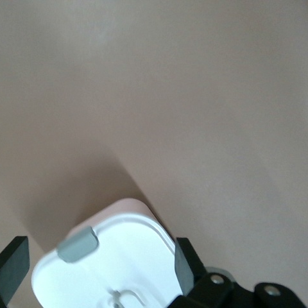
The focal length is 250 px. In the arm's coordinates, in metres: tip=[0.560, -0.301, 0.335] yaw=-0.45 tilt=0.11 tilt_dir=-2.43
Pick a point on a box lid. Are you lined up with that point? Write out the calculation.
Box lid: pixel (122, 257)
Spot straight below the gripper: (119, 156)
Gap right in the image ~ 0.007 m
Gap up in the image ~ -0.127 m
Image right, in the arm's axes = (cos(yaw), sin(yaw)) = (cos(-0.45), sin(-0.45)) = (0.900, -0.435)
Image up, in the arm's axes = (-sin(yaw), cos(yaw)) = (0.435, 0.900)
Move = gap right * image right + gap up * image up = 0.007 * (0.900, -0.435) + (-0.127) * (0.435, 0.900) = (-0.049, -0.117) m
New position = tip + move = (0.560, -0.301) + (-0.049, -0.117) = (0.511, -0.418) m
Distance to move = sqrt((-0.049)**2 + (-0.117)**2) = 0.127 m
Lined up (within 0.02 m)? 0.127 >= 0.02, so no
